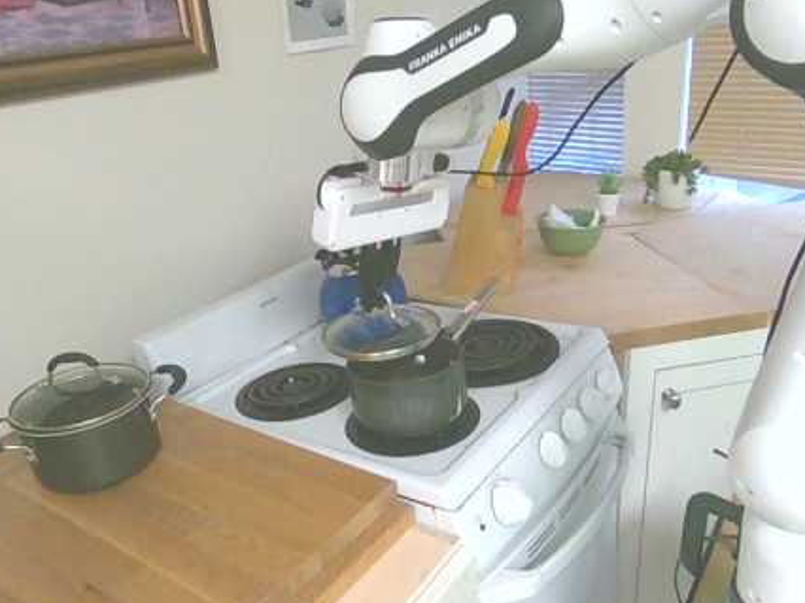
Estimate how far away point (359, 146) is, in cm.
75.4
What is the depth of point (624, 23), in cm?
60.6
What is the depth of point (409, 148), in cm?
75.0
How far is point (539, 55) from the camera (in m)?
0.634
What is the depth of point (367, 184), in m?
0.879
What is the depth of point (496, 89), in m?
0.801
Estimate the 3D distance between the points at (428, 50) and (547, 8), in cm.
11.6
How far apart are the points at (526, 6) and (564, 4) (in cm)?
3.0
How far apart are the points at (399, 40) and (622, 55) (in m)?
0.269
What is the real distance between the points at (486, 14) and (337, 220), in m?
0.303
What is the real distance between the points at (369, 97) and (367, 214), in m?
0.192
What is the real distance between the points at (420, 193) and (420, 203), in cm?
1.2
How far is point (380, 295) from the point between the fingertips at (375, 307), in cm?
2.4
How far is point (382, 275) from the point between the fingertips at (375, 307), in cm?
5.1
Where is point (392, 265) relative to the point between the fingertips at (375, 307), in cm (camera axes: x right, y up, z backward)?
2.2, 5.2, 2.3
